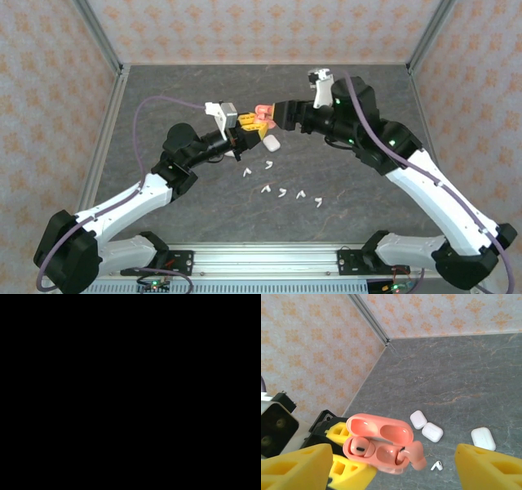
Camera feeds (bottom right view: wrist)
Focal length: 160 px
Query: How much more must the gripper move forward for its fingers to be level with the open case near x=379, y=430 (cm)? Answer in JSON.
Result: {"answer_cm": 3.7}
Query: quick check: the open case near x=379, y=430 left or right of the tool tip
Answer in JSON.
Result: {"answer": "left"}
